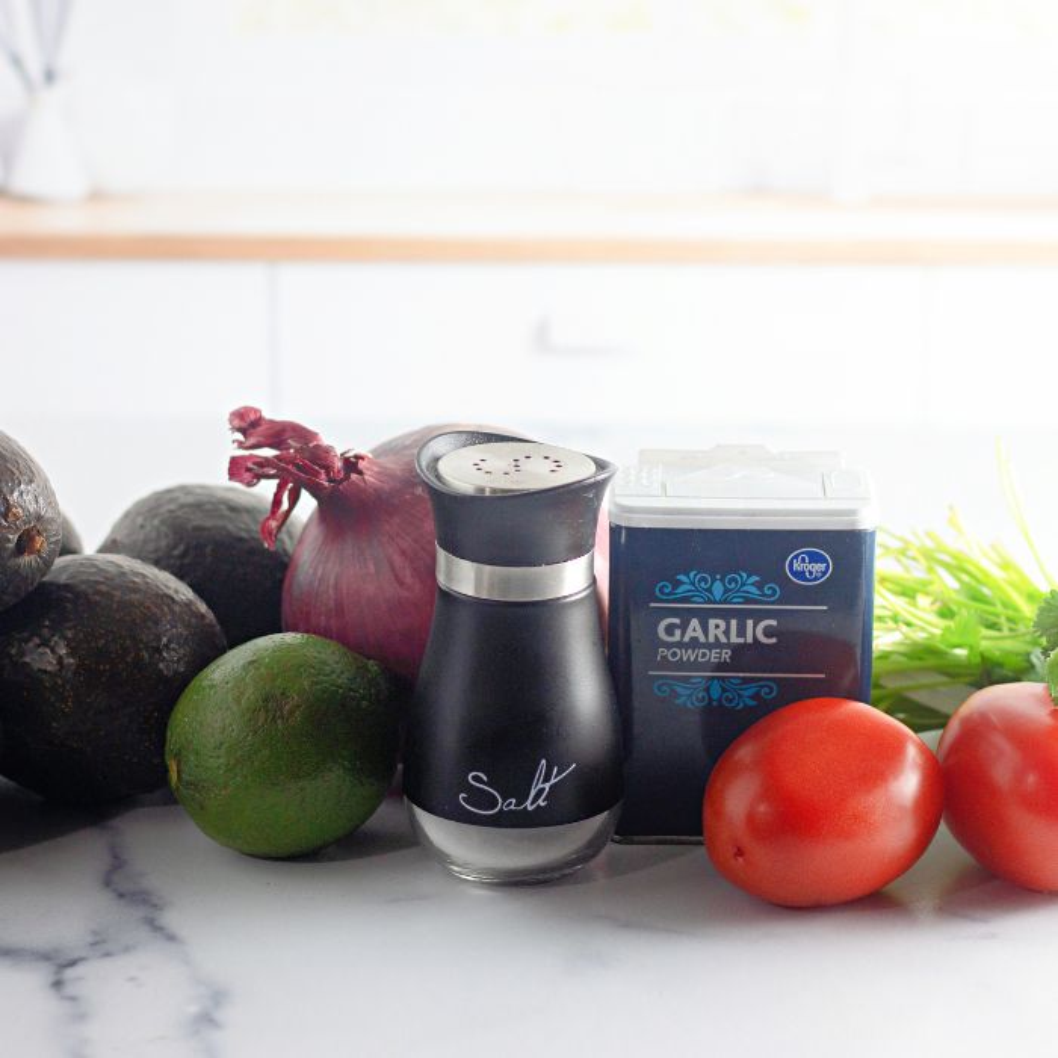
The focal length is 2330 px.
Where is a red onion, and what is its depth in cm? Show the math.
Location: (355, 537)
Opposite edges: (244, 410), (428, 631)
Span in the image = √((428 - 244)² + (631 - 410)²) = 288 px
Physical span ≈ 8.1 cm
Distance from the camera = focal length · physical span / span in the image = 2330 · 8.1 / 288 = 65.5 cm
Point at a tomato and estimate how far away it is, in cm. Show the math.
Location: (821, 804)
Opposite edges: (706, 838), (939, 768)
Span in the image = √((939 - 706)² + (838 - 768)²) = 243 px
Physical span ≈ 6.1 cm
Distance from the camera = focal length · physical span / span in the image = 2330 · 6.1 / 243 = 58.5 cm
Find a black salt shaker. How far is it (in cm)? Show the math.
Location: (513, 665)
Opposite edges: (513, 439), (516, 880)
Span in the image = √((516 - 513)² + (880 - 439)²) = 441 px
Physical span ≈ 11.2 cm
Distance from the camera = focal length · physical span / span in the image = 2330 · 11.2 / 441 = 59.2 cm
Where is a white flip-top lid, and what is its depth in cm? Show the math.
Location: (742, 490)
Opposite edges: (612, 490), (872, 493)
Span in the image = √((872 - 612)² + (493 - 490)²) = 260 px
Physical span ≈ 6.8 cm
Distance from the camera = focal length · physical span / span in the image = 2330 · 6.8 / 260 = 60.9 cm
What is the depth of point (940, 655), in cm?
67.7
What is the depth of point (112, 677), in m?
0.625
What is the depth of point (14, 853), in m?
0.629
